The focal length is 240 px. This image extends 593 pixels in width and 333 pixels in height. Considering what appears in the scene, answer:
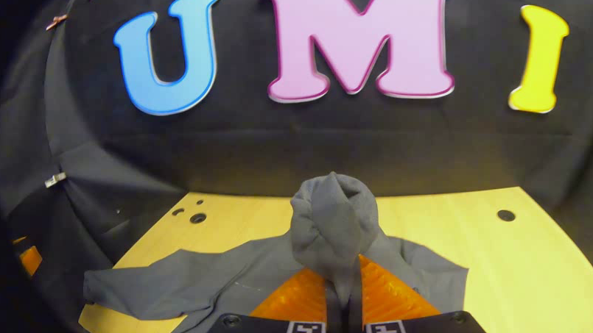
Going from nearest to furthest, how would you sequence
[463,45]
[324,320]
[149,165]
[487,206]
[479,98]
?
[324,320] → [463,45] → [479,98] → [487,206] → [149,165]

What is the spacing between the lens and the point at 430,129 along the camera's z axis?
436 mm

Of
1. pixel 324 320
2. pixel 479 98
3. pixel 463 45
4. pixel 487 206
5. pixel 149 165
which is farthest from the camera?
pixel 149 165

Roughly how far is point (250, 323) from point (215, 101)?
0.49m

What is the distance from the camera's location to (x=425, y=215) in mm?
489

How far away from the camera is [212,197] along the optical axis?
0.74 metres

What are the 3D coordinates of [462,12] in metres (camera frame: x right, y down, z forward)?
(0.292, -0.331, 0.266)

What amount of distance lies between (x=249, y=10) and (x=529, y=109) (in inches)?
26.04

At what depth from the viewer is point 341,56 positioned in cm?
37.6

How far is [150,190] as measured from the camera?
0.72 m

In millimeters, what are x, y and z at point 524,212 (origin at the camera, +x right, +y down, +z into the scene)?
(554, 144, 368)

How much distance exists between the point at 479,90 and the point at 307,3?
0.39 meters

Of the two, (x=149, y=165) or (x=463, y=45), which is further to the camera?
(x=149, y=165)

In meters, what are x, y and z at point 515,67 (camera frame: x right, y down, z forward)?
(0.449, -0.240, 0.291)

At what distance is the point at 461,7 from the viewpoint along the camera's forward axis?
0.26m

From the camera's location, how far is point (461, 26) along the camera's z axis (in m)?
0.28

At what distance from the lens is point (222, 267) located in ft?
1.46

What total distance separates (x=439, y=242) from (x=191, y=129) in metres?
0.63

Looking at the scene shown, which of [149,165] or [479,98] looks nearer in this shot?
[479,98]

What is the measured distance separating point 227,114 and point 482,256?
2.061 feet

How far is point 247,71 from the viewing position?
423 mm

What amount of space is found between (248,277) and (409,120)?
481mm

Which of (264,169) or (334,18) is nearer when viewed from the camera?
(334,18)
